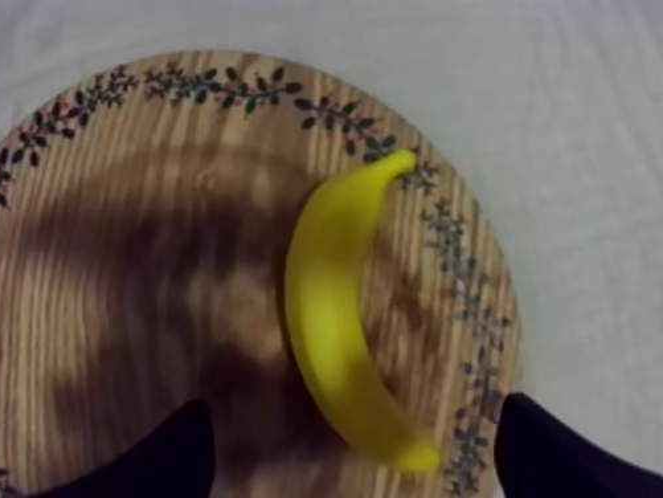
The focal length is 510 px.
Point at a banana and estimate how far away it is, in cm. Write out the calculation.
Pixel: (365, 415)
Edge pixels: (345, 173), (367, 455)
Span in pixels = sqrt((367 - 345)^2 + (455 - 173)^2) = 283 px
Physical span: about 13.4 cm
Distance from the camera = focal length * physical span / span in pixels = 510 * 13.4 / 283 = 24.1 cm
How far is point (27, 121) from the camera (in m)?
0.235
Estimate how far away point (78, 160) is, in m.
0.239
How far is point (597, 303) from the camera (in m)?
0.274
